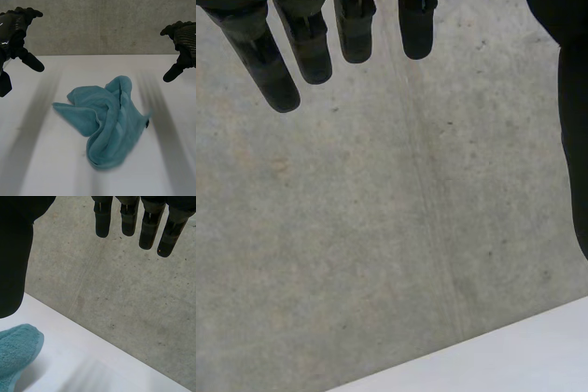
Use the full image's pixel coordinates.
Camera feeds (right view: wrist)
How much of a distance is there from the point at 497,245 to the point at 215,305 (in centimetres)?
52.1

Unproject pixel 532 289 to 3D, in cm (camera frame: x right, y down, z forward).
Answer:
(29.4, 19.5, 74.0)

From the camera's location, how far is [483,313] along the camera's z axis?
72.0cm

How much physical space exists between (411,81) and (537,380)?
0.554 m

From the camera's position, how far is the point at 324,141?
26.51 inches

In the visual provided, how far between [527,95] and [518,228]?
27.9 cm

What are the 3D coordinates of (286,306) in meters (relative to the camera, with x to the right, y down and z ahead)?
(-0.184, 0.194, 0.660)

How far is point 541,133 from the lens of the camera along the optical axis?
0.748 m

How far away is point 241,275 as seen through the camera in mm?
649

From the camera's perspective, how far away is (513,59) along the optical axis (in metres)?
0.737

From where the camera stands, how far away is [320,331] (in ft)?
2.193

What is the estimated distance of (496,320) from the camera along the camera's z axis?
2.379ft

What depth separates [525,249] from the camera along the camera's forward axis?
0.738 m

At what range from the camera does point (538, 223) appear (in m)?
0.744

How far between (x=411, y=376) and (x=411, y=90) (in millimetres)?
521

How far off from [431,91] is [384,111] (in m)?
0.101

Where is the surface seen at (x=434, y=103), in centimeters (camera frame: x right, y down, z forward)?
(8.3, -18.1, 70.8)

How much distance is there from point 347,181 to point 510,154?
1.090ft
